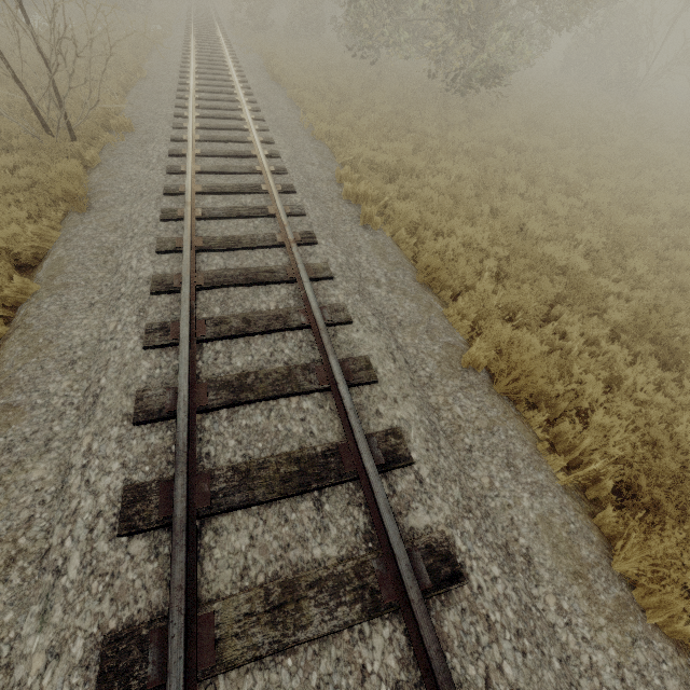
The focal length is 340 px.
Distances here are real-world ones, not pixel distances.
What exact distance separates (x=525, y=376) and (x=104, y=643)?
491 centimetres

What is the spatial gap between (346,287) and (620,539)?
4235mm

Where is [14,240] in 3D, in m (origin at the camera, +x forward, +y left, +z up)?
(5.43, 5.20, 1.64)

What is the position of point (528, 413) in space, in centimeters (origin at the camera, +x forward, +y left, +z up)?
(445, -237, -88)

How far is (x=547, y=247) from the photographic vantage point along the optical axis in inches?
276

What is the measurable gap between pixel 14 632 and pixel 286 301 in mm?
3794

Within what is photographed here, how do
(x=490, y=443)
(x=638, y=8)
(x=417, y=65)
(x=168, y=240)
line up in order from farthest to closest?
(x=638, y=8) > (x=417, y=65) > (x=168, y=240) > (x=490, y=443)

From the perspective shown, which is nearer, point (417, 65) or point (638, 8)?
point (417, 65)

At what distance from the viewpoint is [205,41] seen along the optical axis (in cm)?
1892

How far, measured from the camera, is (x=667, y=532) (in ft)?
9.85

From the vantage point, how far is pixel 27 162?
7762 millimetres

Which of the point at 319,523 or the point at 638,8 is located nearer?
the point at 319,523

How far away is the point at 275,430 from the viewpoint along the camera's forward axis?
11.1 feet

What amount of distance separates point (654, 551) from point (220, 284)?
5316 mm

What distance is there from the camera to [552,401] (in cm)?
477

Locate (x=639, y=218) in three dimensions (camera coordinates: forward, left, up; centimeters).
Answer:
(840, -718, 308)

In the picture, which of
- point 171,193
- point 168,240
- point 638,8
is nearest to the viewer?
point 168,240

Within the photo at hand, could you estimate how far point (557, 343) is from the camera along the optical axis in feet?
18.1

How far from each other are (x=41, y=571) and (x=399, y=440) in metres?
3.01

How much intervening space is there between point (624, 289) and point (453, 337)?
4319 mm

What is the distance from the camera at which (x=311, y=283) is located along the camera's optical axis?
16.7 feet

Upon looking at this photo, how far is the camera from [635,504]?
3.70 m

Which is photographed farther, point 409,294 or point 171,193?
point 171,193
